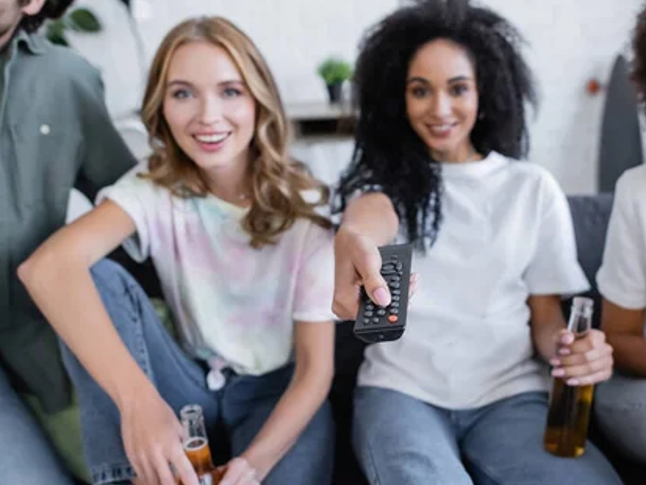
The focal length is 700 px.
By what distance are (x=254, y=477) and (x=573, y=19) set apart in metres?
2.56

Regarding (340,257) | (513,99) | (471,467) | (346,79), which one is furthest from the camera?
(346,79)

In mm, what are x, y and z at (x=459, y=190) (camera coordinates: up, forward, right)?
(96, 1267, 250)

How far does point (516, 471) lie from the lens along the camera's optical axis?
1.05m

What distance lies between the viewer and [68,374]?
4.24 ft

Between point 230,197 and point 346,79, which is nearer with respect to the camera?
point 230,197

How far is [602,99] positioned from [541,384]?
85.6 inches

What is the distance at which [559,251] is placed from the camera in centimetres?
124

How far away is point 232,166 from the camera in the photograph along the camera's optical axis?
1.30m

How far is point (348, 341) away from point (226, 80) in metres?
0.57

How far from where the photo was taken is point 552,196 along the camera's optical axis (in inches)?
48.9

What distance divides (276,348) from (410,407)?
272mm

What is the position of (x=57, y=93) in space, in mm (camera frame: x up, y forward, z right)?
(277, 1332, -492)

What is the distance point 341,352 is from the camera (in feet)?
4.68

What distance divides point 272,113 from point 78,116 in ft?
1.23

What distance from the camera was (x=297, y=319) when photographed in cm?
120

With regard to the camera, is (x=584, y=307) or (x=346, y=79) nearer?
(x=584, y=307)

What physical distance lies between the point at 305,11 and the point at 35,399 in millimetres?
2067

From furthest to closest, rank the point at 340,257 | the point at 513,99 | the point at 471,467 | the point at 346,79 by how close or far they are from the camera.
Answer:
1. the point at 346,79
2. the point at 513,99
3. the point at 471,467
4. the point at 340,257

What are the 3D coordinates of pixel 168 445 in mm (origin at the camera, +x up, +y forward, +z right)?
(-301, 1050, -229)

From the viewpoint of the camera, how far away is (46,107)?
1.32 m

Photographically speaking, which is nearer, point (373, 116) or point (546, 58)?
point (373, 116)

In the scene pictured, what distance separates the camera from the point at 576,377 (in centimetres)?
104
